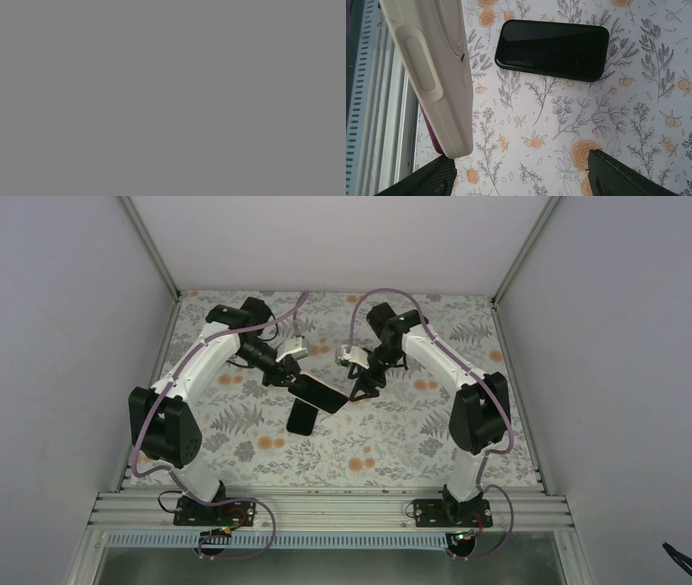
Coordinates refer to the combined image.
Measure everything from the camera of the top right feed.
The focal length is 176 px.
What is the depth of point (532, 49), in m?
0.249
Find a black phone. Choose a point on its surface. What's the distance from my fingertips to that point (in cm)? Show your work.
Where the fingertips would meet: at (523, 162), depth: about 9.5 cm
Black phone: at (552, 49), depth: about 24.2 cm
Ahead = object depth - fingertip depth = 24.2 - 9.5 = 14.7 cm
Right of the fingertips: about 4.3 cm
Down from the fingertips: about -10.2 cm
Total distance = sqrt(ahead^2 + right^2 + down^2) = sqrt(14.7^2 + 4.3^2 + (-10.2)^2) = 18.4 cm
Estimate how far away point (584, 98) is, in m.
0.233
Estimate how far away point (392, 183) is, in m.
0.285
